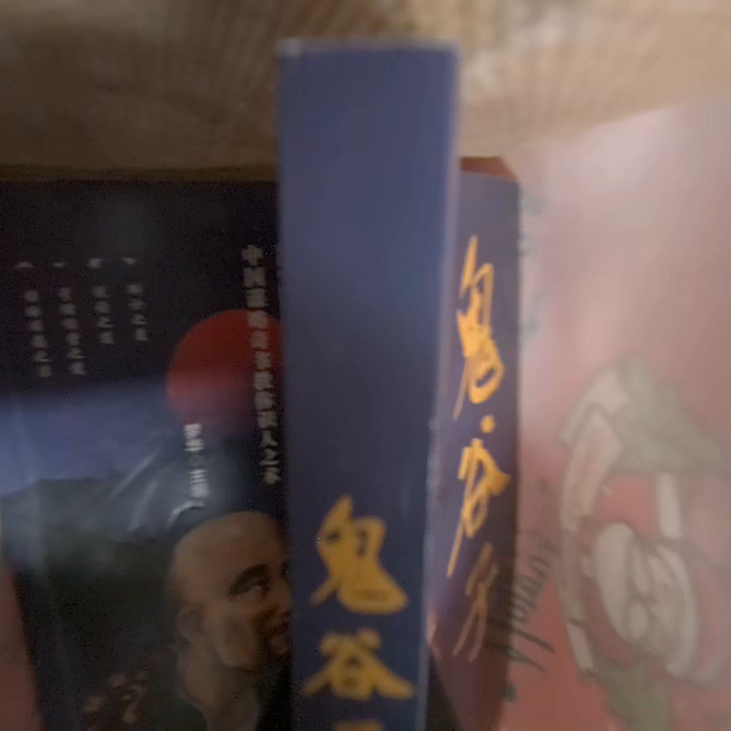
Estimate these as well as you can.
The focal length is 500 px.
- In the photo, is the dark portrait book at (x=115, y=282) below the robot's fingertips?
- No.
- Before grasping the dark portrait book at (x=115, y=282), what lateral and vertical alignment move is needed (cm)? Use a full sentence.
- Lining up the fingers on the dark portrait book at (x=115, y=282) means moving them 5.3 cm left and 5.3 cm up.
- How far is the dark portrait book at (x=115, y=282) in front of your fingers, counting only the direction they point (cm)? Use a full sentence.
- The gripper's remaining advance to be level with the dark portrait book at (x=115, y=282) is 4.4 cm.
